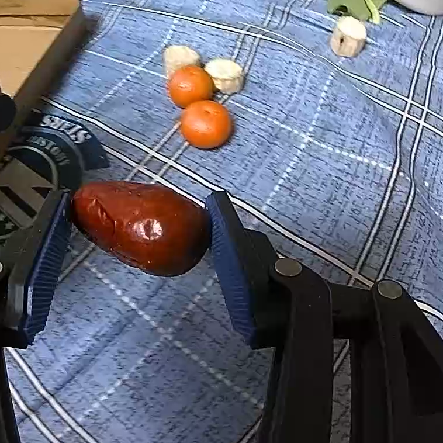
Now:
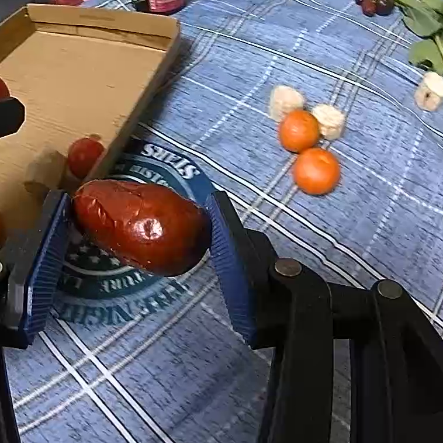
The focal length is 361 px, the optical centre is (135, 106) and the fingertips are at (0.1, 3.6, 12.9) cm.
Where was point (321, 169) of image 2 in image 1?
[207, 120]
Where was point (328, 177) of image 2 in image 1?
[216, 128]
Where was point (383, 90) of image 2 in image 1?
[290, 40]
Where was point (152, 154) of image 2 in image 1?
[49, 124]
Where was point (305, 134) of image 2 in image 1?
[194, 87]
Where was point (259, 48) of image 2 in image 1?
[161, 14]
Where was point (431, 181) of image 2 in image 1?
[344, 126]
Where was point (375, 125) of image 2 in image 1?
[280, 74]
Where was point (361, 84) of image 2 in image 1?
[263, 35]
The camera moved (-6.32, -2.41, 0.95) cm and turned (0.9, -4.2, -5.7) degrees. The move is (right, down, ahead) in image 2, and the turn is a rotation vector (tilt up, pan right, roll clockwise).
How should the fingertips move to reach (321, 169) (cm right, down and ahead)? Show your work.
Match in image 1: (207, 120)
Lens distortion: too large to triangulate
Estimated depth ≈ 21.6 cm
Right of the camera ≈ 12.4 cm
Down from the camera ≈ 4.2 cm
Offset = (right, down, depth) - fingertips = (12.4, 4.2, 21.6) - (0.1, 3.6, 12.9) = (12.3, 0.6, 8.7) cm
Between the fingers? no
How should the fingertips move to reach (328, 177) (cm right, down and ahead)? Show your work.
Match in image 1: (216, 128)
Lens distortion: too large to triangulate
Estimated depth ≈ 21.3 cm
Right of the camera ≈ 12.8 cm
Down from the camera ≈ 4.7 cm
Offset = (right, down, depth) - fingertips = (12.8, 4.7, 21.3) - (0.1, 3.6, 12.9) = (12.7, 1.1, 8.4) cm
Between the fingers? no
